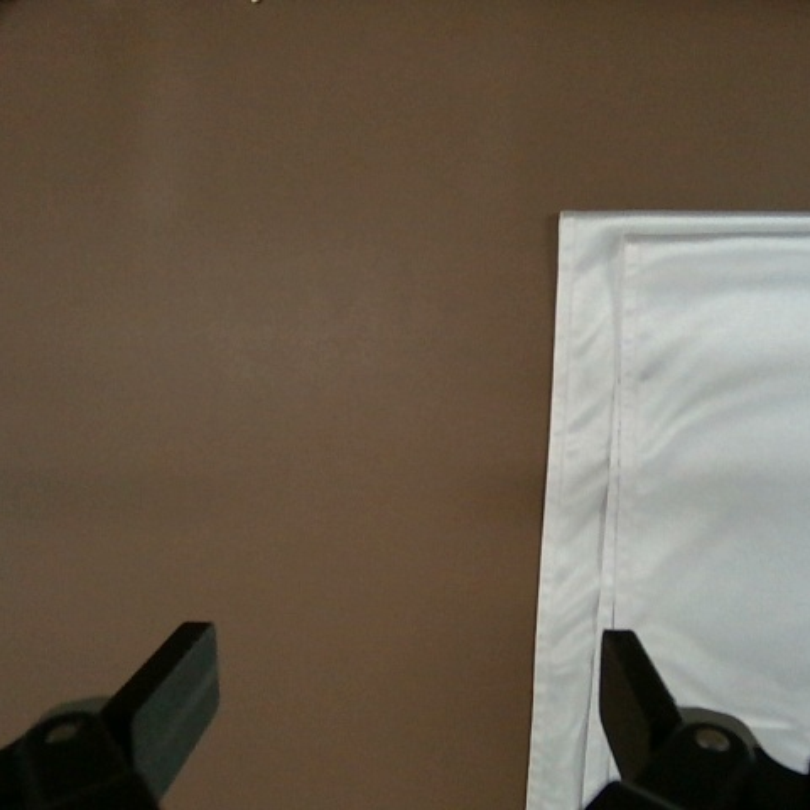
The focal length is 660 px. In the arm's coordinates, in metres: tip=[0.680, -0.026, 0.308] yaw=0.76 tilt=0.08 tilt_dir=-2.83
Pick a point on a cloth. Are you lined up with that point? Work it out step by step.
Cloth: pixel (782, 490)
Going straight down, the gripper lands at: (467, 475)
Gap right in the image ≈ 0.220 m
Gap up in the image ≈ -0.014 m
Image right, in the arm's axes = (cos(yaw), sin(yaw)) = (cos(0.76), sin(0.76)) = (0.725, 0.689)
Image up, in the arm's axes = (-sin(yaw), cos(yaw)) = (-0.689, 0.725)
Move = gap right · image right + gap up · image up = 0.220 · (0.725, 0.689) + (-0.014) · (-0.689, 0.725) = (0.169, 0.141) m
Goal = tip + move = (0.680, -0.026) + (0.169, 0.141) = (0.849, 0.115) m
Distance to move = √(0.169² + 0.141²) = 0.220 m
Lined up (within 0.02 m)? 0.220 ≥ 0.02, so no
